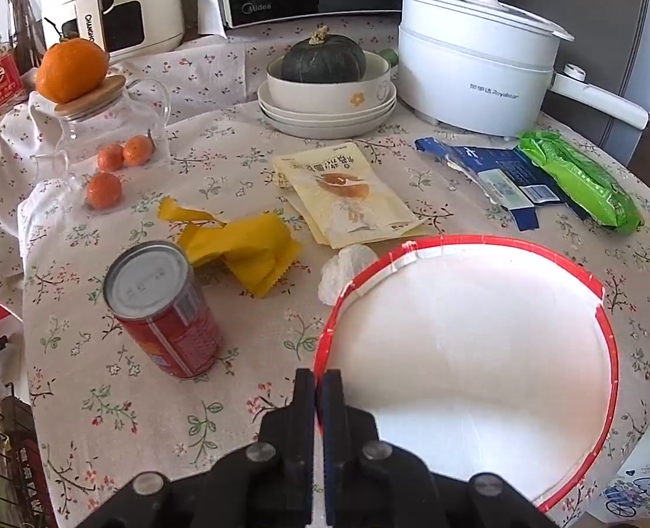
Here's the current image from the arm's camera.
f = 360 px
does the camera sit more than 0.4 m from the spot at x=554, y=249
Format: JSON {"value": false}
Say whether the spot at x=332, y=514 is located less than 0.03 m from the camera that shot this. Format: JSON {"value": false}
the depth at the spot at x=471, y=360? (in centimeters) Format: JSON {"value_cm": 12.5}
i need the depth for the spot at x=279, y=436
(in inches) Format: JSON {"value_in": 3.4}
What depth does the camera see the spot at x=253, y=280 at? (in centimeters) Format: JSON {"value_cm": 25.4}
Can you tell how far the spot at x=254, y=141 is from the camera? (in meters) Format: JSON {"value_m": 0.410}
